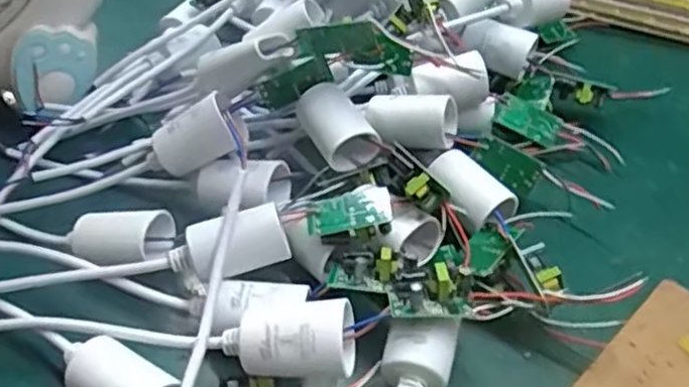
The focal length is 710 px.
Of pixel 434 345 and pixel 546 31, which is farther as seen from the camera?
pixel 546 31

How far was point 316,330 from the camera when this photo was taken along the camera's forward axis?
0.900 feet

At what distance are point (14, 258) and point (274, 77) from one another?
0.156 metres

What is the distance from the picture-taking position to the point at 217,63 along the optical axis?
350 millimetres

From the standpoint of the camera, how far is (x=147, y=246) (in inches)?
13.55

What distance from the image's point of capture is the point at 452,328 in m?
0.301

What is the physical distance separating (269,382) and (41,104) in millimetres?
246

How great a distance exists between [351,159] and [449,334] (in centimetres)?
10.7

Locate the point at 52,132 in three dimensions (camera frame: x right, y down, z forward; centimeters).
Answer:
(-16.6, -3.5, 40.3)

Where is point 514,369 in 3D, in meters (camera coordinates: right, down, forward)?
(0.075, 0.078, 0.314)

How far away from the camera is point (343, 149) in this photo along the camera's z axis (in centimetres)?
35.7

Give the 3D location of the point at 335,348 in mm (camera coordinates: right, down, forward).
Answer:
(-4, 60, 274)

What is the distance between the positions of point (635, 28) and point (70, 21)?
1.252ft

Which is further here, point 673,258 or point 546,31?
point 546,31

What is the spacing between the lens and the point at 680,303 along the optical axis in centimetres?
33.1

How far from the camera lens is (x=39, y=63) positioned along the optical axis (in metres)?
0.418

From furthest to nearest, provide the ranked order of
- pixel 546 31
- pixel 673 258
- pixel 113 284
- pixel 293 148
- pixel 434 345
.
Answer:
pixel 546 31 → pixel 293 148 → pixel 673 258 → pixel 113 284 → pixel 434 345

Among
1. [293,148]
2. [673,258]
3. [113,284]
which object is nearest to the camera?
[113,284]

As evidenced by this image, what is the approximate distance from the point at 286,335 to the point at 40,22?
0.883ft

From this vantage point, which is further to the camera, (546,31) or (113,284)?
(546,31)

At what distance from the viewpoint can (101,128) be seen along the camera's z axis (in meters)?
0.415

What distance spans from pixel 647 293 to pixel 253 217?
0.618 ft

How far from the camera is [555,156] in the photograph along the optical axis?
407 millimetres
